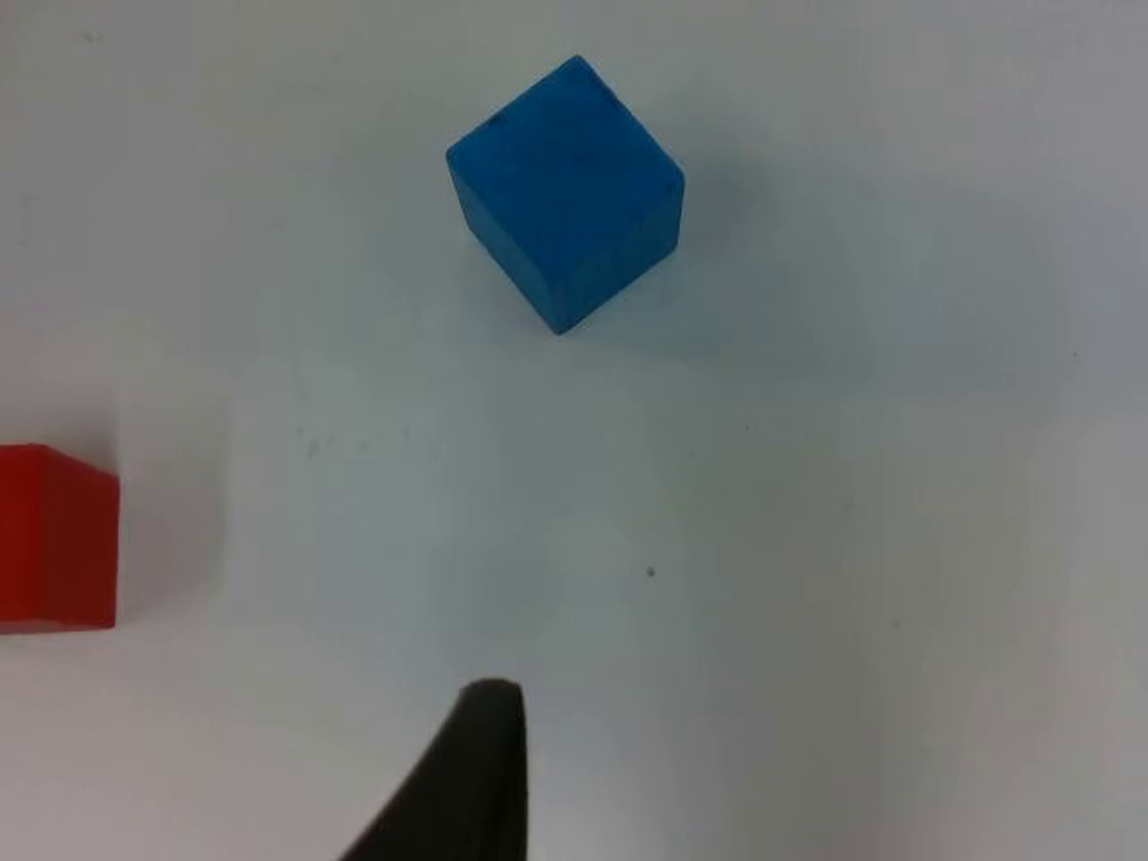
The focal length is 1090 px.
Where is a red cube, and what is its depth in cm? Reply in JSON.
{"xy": [54, 539], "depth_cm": 30.0}
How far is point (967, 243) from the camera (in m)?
0.35
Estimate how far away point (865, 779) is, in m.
0.32
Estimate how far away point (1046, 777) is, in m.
0.32
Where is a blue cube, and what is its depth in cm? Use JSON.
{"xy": [565, 189], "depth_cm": 30.6}
